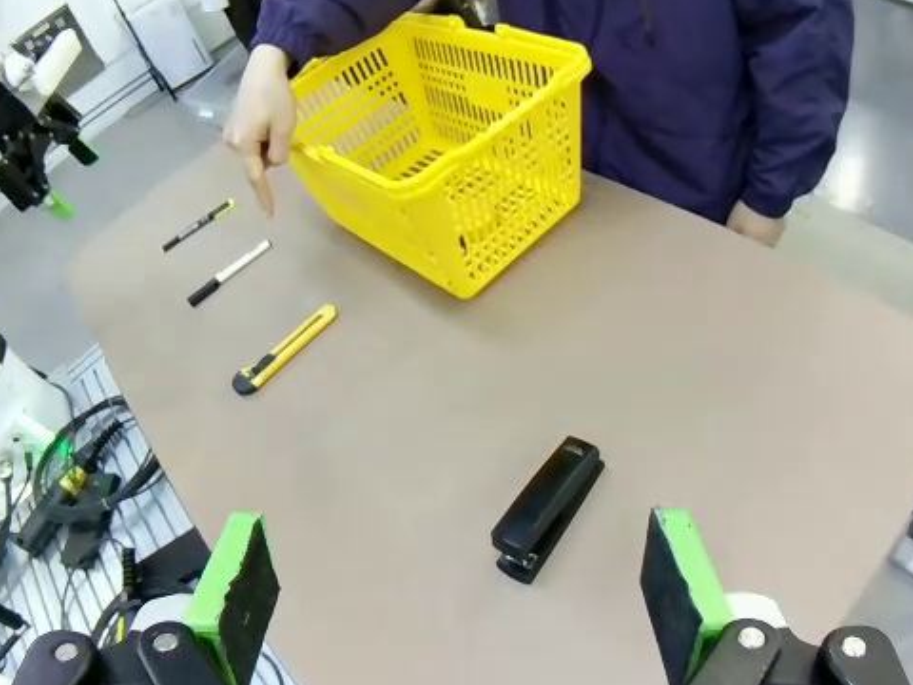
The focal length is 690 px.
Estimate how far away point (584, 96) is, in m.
0.77
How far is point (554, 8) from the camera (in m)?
0.70
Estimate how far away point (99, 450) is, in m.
0.95
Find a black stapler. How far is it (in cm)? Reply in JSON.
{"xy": [531, 528], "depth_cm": 49.2}
